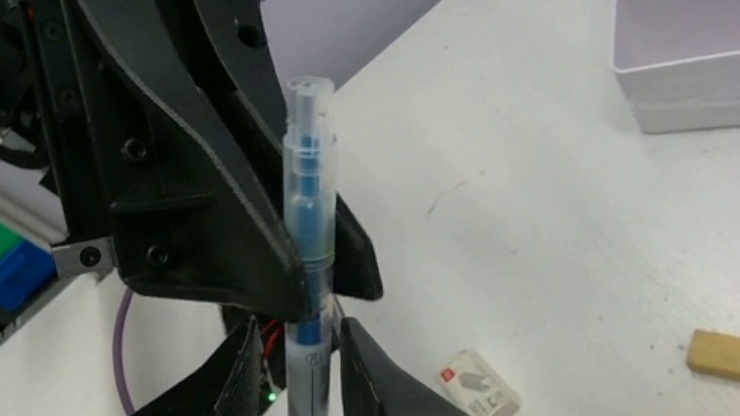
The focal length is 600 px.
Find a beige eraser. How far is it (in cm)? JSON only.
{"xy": [722, 356], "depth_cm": 32.5}
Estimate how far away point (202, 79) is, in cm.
15.5
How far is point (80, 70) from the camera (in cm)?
15.4
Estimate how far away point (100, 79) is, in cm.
15.6
